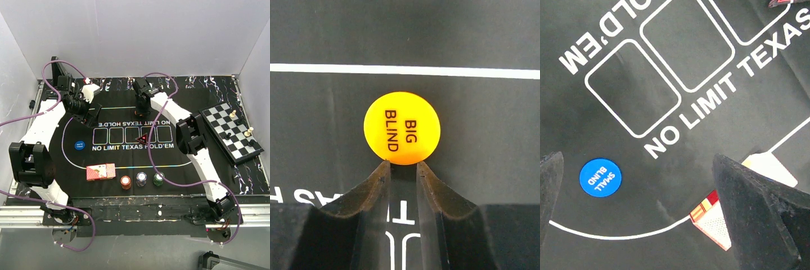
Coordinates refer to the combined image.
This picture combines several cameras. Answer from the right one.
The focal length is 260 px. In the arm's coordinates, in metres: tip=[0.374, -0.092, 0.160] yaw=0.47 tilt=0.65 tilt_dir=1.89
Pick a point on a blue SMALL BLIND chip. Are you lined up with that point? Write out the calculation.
Blue SMALL BLIND chip: at (600, 178)
Where the gripper would land, going straight down: (624, 114)
Offset right in the picture ≈ -0.030 m
Offset up in the picture ≈ -0.076 m
Picture right, in the arm's axes = (cos(yaw), sin(yaw)) = (cos(0.47), sin(0.47)) = (0.892, 0.453)
Picture up, in the arm's axes = (-sin(yaw), cos(yaw)) = (-0.453, 0.892)
Move = offset right × picture right + offset up × picture up = -0.030 × (0.892, 0.453) + (-0.076) × (-0.453, 0.892) = (0.008, -0.081) m
Goal = tip + move = (0.374, -0.092) + (0.008, -0.081) = (0.382, -0.173) m
Length of the move = √(0.008² + (-0.081)²) = 0.081 m
Lined up (within 0.02 m)? 0.081 ≥ 0.02, so no
